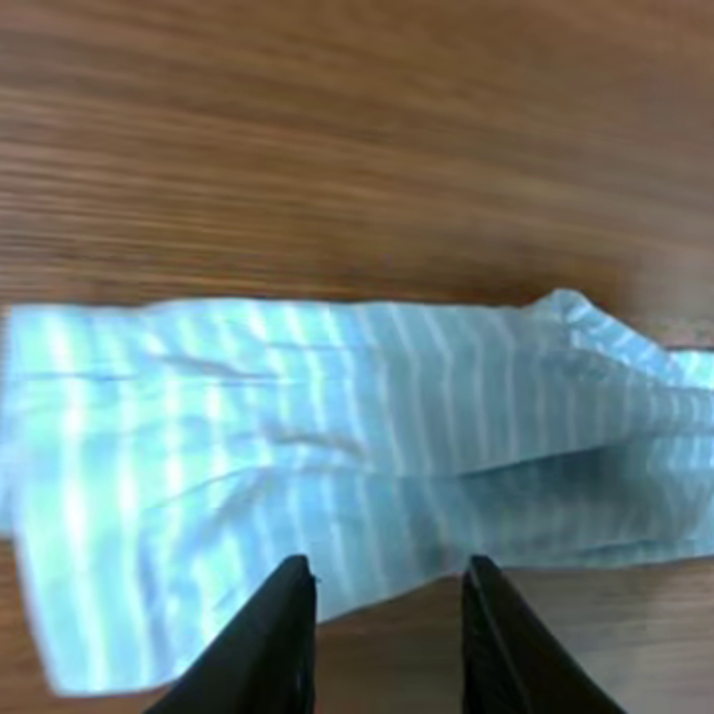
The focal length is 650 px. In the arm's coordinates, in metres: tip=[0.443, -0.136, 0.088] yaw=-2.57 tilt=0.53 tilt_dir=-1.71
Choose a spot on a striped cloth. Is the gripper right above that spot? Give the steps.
Striped cloth: at (389, 437)
Spot straight below the gripper: (270, 456)
Error right in the image ~ 0.037 m
Error up in the image ~ 0.004 m
Image right, in the arm's axes = (cos(yaw), sin(yaw)) = (cos(-2.57), sin(-2.57)) = (-0.841, -0.541)
Image up, in the arm's axes = (-sin(yaw), cos(yaw)) = (0.541, -0.841)
Move = error right * image right + error up * image up = 0.037 * (-0.841, -0.541) + 0.004 * (0.541, -0.841) = (-0.029, -0.023) m
Target = tip + move = (0.443, -0.136) + (-0.029, -0.023) = (0.414, -0.159) m
Length of the move = sqrt((-0.029)**2 + (-0.023)**2) = 0.037 m
Lined up (within 0.02 m)? 0.037 >= 0.02, so no
